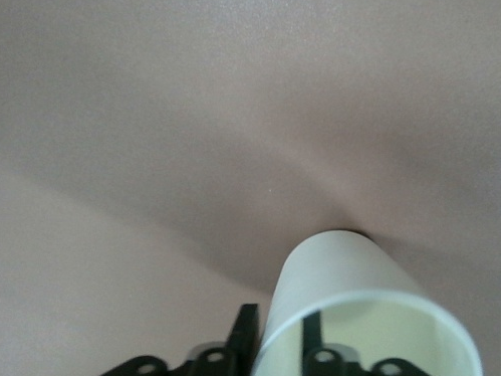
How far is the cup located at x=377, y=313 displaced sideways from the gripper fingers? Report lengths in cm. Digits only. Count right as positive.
5.0

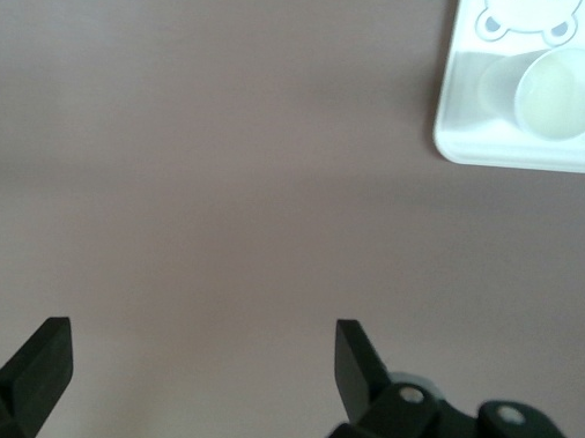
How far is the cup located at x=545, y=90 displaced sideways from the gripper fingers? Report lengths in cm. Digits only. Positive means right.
27.7

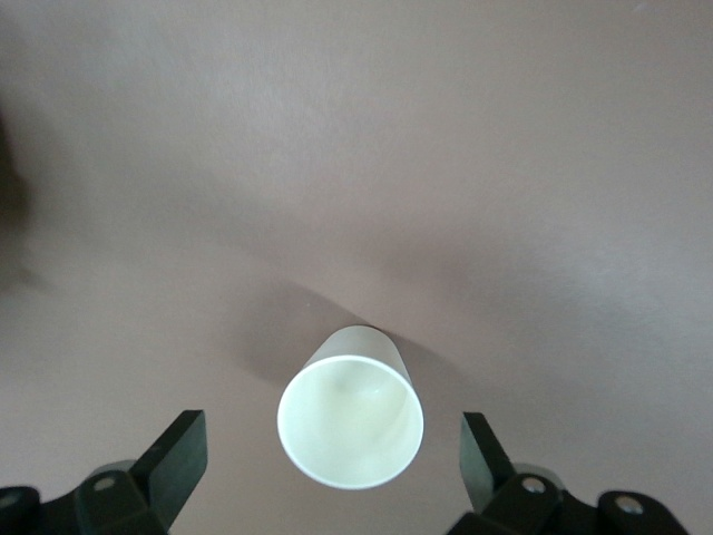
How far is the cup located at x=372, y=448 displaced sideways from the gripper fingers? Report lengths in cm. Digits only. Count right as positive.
1.7

